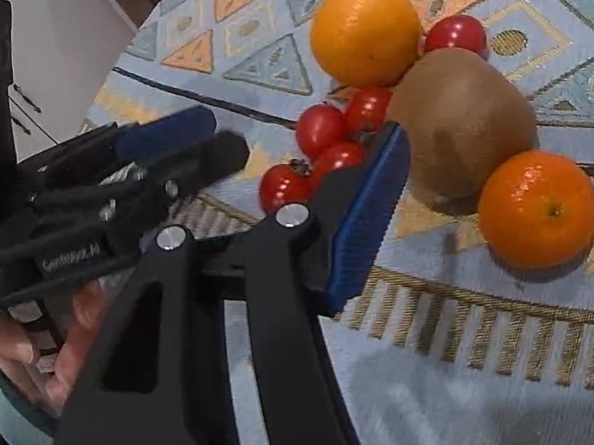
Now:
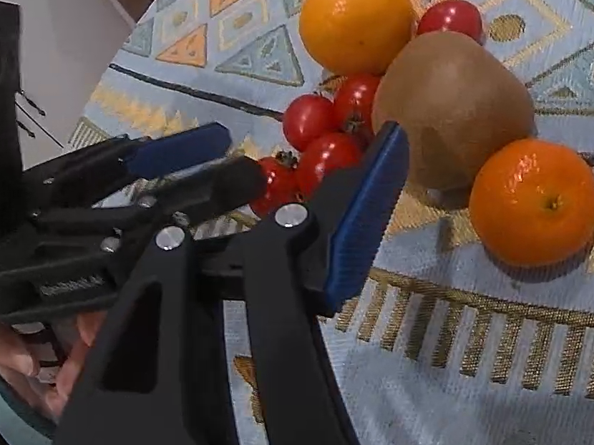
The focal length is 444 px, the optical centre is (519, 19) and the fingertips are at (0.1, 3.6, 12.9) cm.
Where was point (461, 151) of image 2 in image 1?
[470, 162]
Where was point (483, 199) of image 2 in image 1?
[491, 206]
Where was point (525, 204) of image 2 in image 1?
[531, 211]
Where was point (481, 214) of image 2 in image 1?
[488, 220]
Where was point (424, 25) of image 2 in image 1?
[432, 40]
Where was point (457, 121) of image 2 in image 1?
[466, 134]
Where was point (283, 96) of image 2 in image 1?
[293, 105]
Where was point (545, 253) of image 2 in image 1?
[548, 256]
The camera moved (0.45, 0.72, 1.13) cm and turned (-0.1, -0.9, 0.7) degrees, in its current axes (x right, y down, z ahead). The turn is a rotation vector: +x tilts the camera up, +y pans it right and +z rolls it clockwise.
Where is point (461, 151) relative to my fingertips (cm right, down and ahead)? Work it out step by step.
Same point in image 1: (470, 162)
Lens distortion: small
Corrected for the turn = (470, 162) rotated by (0.1, 0.9, -0.7) degrees = (479, 161)
Parallax in x = 479 − 461 = 18 px
Pixels from centre = 479 − 519 = -40 px
Depth = (focal length × move right − pixels from centre × move ahead) ÷ parallax = (444 × 0.45 − (-40) × 1.13) ÷ 18 = (199.8 − (-45.2)) ÷ 18 = 245 ÷ 18 = 13.6 cm
Right of the camera ≈ -1.9 cm
Down from the camera ≈ 4.2 cm
Offset = (right, down, depth) − fingertips = (-1.9, 4.2, 13.6) − (0.1, 3.6, 12.9) = (-2.0, 0.6, 0.7) cm
Is that point where the fingertips would close? maybe
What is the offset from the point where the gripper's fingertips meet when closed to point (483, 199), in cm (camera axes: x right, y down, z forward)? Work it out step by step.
Same point in image 1: (491, 206)
Lens distortion: large, but it has little effect on this depth
Corrected for the turn = (491, 206) rotated by (0.1, 0.9, -0.7) degrees = (500, 205)
Parallax in x = 500 − 483 = 17 px
Pixels from centre = 500 − 519 = -19 px
Depth = (focal length × move right − pixels from centre × move ahead) ÷ parallax = (444 × 0.45 − (-19) × 1.13) ÷ 17 = (199.8 − (-21.47)) ÷ 17 = 221.27 ÷ 17 = 13.0 cm
Right of the camera ≈ -1.1 cm
Down from the camera ≈ 5.6 cm
Offset = (right, down, depth) − fingertips = (-1.1, 5.6, 13.0) − (0.1, 3.6, 12.9) = (-1.2, 2.0, 0.1) cm
Is that point where the fingertips would close? no
